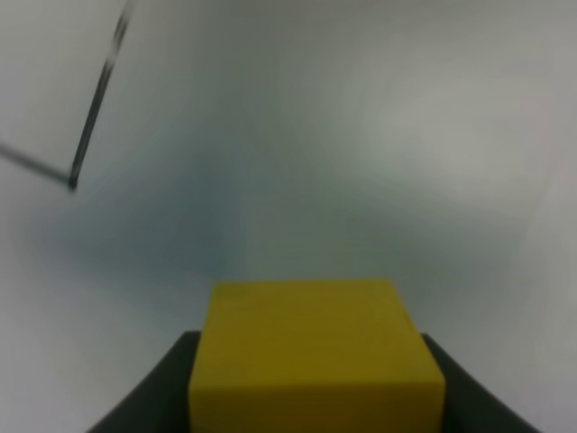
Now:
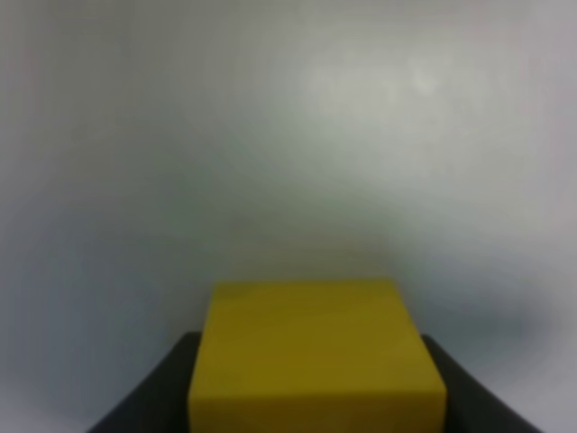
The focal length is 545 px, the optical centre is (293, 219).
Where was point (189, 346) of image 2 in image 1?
on the gripper
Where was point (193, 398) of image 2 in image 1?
on the gripper
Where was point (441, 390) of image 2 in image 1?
on the gripper
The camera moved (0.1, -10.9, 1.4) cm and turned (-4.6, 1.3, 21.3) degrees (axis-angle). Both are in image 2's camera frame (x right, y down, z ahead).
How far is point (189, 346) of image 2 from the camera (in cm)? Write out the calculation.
Same point in image 1: it moves with the camera, so can't triangulate
Estimated depth ≈ 11.0 cm
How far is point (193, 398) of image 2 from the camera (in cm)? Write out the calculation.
Same point in image 1: it moves with the camera, so can't triangulate
Estimated depth ≈ 8.7 cm
